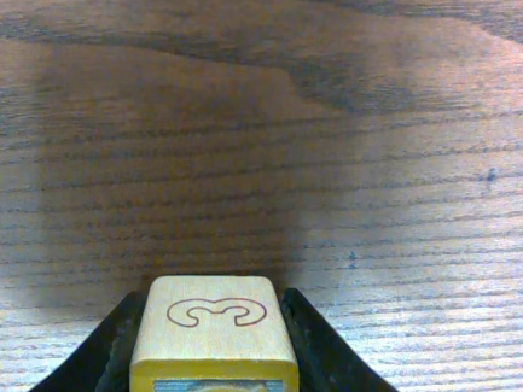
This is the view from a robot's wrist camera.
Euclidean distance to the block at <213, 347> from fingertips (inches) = 1.0
